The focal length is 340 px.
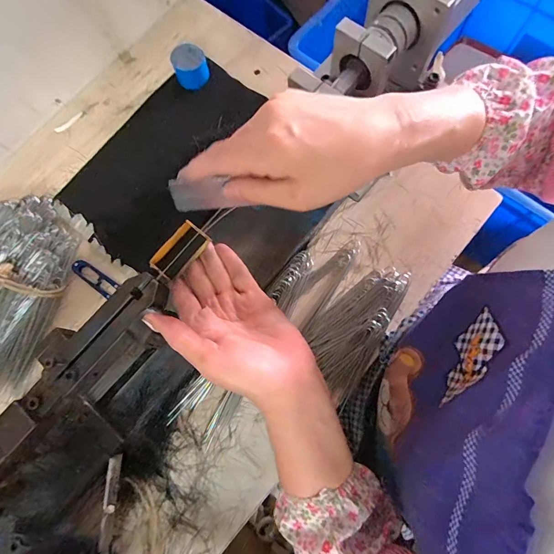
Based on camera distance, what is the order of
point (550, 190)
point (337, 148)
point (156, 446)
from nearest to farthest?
point (337, 148)
point (550, 190)
point (156, 446)

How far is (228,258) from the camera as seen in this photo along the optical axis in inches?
12.10

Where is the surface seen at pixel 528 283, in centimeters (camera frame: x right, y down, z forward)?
(17.3, 0.5, 23.6)

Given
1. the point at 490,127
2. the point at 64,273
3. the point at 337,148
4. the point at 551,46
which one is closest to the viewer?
the point at 337,148

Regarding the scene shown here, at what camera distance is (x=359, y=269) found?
0.452 metres

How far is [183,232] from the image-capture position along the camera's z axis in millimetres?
312

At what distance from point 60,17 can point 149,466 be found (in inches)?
23.66

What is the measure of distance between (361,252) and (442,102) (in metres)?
0.231

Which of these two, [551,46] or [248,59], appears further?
[551,46]

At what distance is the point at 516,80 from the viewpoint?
245mm

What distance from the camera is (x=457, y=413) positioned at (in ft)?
0.775

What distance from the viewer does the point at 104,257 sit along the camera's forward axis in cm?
46.8

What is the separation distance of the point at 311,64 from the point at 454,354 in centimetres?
59.5

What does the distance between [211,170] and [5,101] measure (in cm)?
46.2

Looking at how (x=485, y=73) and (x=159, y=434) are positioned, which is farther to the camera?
(x=159, y=434)

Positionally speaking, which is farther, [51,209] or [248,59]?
[248,59]

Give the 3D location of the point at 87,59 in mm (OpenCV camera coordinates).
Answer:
(-289, -333, 524)

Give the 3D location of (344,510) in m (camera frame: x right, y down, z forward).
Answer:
(0.051, 0.178, 0.262)

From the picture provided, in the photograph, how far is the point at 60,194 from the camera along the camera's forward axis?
0.485m

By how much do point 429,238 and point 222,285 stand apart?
12.05 inches

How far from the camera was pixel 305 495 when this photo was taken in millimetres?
261

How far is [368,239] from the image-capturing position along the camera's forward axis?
462 millimetres

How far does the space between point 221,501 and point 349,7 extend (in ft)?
2.694
